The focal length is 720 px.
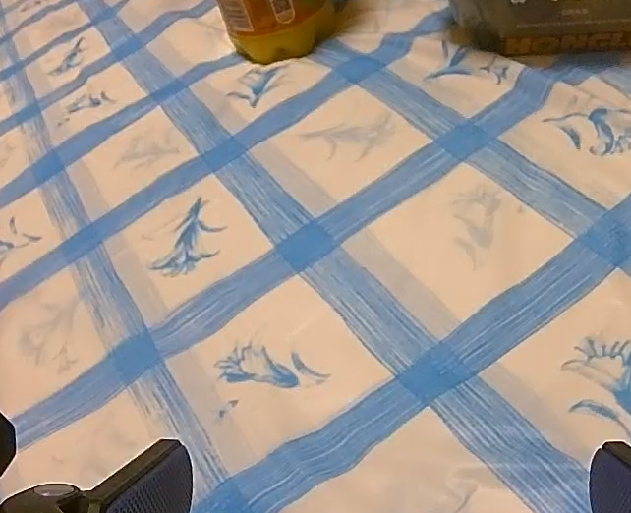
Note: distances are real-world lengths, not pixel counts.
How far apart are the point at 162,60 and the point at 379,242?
1.066 ft

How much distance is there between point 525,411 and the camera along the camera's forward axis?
29.3cm

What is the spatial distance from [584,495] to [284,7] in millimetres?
408

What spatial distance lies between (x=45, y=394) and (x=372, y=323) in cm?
18.9

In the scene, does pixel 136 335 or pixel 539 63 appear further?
pixel 539 63

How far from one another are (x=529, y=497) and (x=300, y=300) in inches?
6.33

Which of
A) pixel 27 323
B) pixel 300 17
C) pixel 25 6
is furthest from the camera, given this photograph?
pixel 25 6

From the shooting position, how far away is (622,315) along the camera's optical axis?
309 mm

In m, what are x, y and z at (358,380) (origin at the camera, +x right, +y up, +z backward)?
(0.019, -0.057, -0.333)

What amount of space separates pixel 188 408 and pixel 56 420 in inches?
3.25

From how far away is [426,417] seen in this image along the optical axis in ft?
1.010

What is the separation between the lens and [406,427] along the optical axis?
0.307 metres

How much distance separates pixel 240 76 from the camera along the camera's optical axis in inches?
21.84

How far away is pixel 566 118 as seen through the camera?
40.7cm

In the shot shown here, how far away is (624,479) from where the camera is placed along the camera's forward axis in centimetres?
11.2

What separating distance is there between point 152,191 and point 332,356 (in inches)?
8.03

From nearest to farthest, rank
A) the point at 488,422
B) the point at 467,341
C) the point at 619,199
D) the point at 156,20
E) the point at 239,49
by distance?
the point at 488,422
the point at 467,341
the point at 619,199
the point at 239,49
the point at 156,20

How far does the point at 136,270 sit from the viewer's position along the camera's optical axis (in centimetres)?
43.5

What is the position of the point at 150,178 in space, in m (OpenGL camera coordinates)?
(-0.114, 0.054, -0.498)

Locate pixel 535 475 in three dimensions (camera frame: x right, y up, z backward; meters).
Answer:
(0.085, -0.086, -0.271)

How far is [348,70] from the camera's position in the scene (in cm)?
51.1

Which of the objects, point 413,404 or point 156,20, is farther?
point 156,20

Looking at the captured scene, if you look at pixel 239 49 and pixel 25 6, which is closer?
pixel 239 49
